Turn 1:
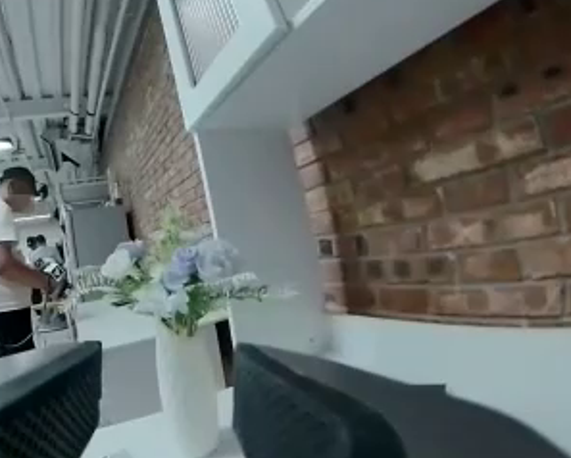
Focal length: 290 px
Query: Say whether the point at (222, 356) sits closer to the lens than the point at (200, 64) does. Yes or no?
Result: No.
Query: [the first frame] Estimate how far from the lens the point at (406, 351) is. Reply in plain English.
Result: The depth is 516 millimetres.
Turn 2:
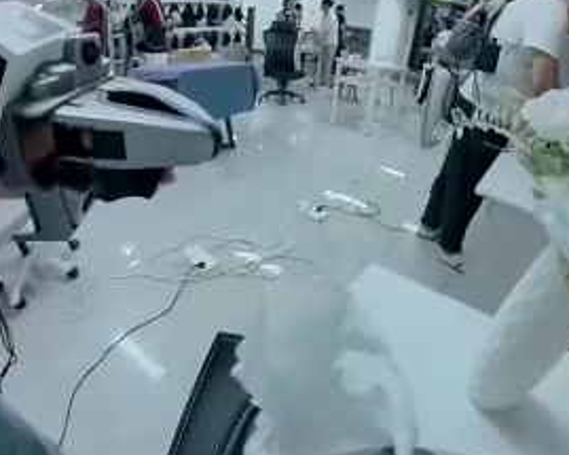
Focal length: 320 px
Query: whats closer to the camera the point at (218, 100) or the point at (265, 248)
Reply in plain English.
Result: I'd say the point at (265, 248).
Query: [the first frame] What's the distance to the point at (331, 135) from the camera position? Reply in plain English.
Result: It's 661 millimetres away.
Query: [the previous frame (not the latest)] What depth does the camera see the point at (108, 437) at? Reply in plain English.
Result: Roughly 344 millimetres from the viewpoint.
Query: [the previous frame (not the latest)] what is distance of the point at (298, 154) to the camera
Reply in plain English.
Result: 741 millimetres, roughly.
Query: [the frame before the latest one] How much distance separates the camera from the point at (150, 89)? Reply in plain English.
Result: Close to 1462 millimetres.
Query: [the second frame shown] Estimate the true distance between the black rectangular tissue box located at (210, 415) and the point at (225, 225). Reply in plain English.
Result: About 1725 millimetres, straight-line.
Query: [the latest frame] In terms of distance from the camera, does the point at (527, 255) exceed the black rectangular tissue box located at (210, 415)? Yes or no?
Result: Yes.
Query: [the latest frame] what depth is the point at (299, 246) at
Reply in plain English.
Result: Its depth is about 1716 millimetres.
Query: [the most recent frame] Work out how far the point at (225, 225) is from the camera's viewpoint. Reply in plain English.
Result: 1890 millimetres.
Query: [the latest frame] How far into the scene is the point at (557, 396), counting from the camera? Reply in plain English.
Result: About 237 millimetres.
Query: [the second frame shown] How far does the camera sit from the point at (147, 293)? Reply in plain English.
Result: 1436 millimetres or so.
